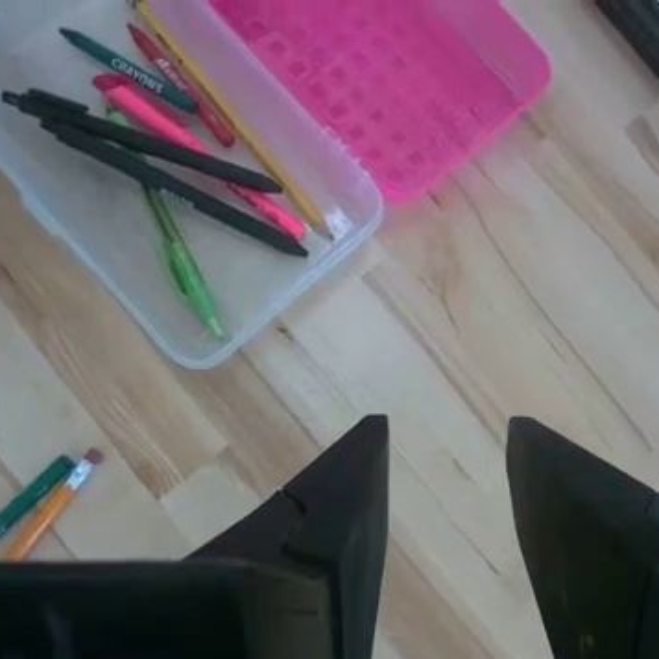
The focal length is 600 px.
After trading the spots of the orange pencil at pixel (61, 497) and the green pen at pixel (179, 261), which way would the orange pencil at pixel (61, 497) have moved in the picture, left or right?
Right
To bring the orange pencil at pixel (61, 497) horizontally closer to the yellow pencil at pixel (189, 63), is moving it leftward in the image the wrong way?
Yes
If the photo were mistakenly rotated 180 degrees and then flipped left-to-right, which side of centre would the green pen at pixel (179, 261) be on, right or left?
Left
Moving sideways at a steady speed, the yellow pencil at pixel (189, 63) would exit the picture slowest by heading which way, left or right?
Right
